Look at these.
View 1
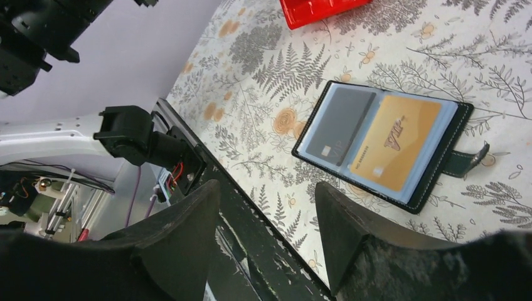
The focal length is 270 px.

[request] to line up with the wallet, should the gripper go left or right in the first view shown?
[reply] Right.
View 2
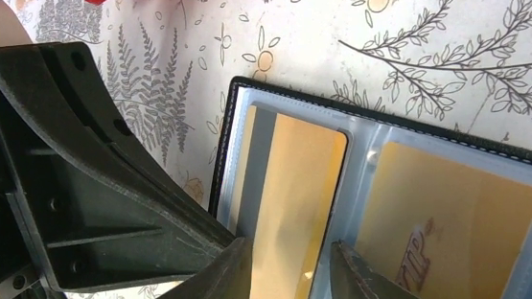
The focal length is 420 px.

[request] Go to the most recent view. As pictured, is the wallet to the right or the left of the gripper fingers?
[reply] Right.
